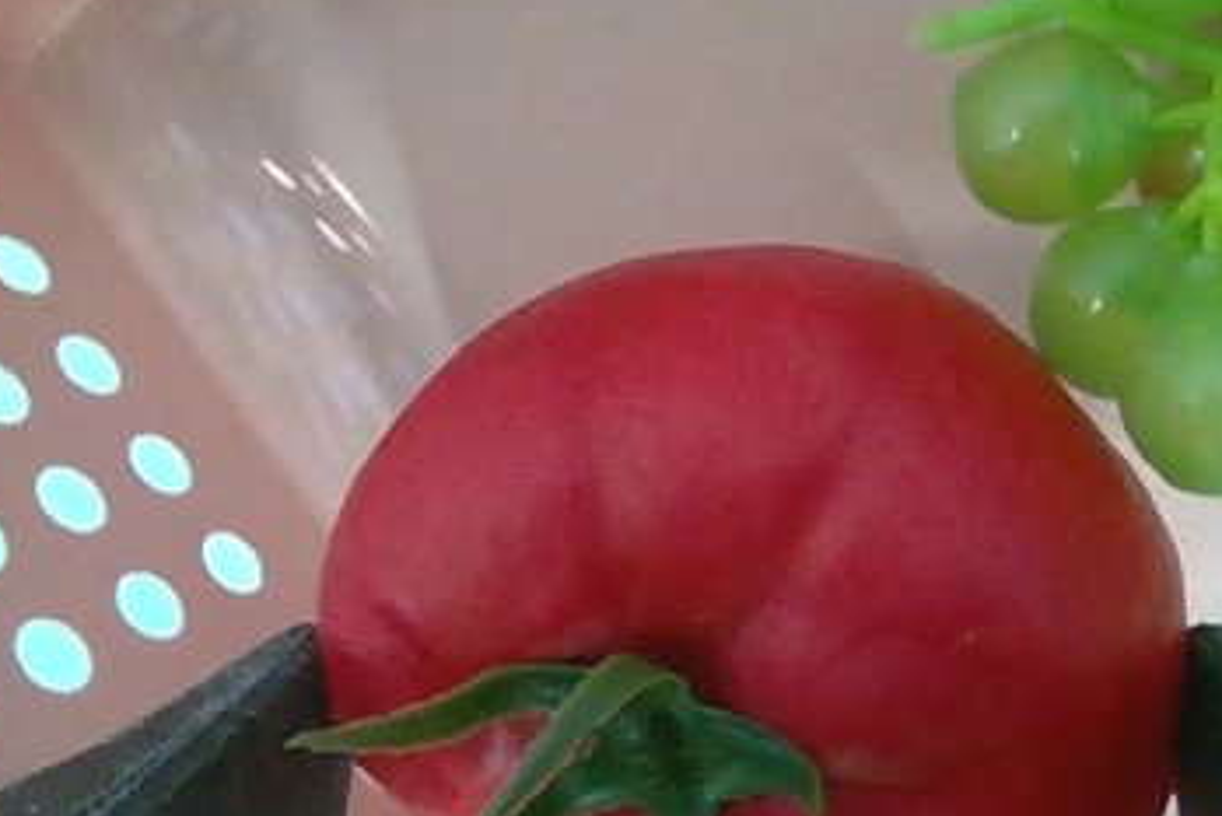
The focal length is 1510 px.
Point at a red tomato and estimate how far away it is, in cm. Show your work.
Pixel: (782, 527)
Endpoints: (320, 600), (1177, 684)
Size in the image = √((1177 - 320)² + (684 - 600)²) = 861 px
Physical size ≈ 7.5 cm
Depth = focal length × physical size / size in the image = 1510 × 7.5 / 861 = 13.2 cm
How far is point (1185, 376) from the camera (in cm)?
13.0
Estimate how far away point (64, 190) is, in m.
0.194
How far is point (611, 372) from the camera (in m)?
0.125
